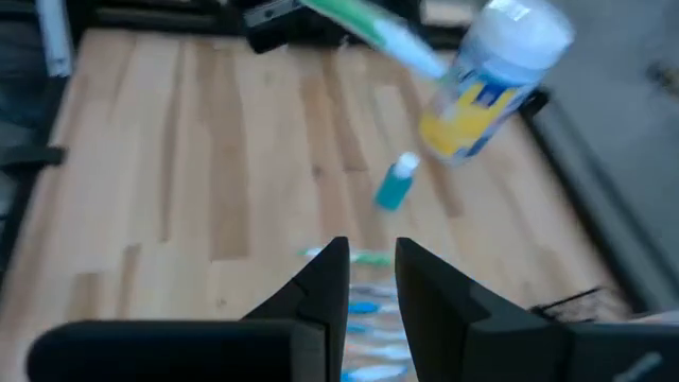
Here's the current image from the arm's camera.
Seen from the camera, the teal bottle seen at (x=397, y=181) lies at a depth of 42.5 cm.
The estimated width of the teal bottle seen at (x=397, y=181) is 3.3 cm.
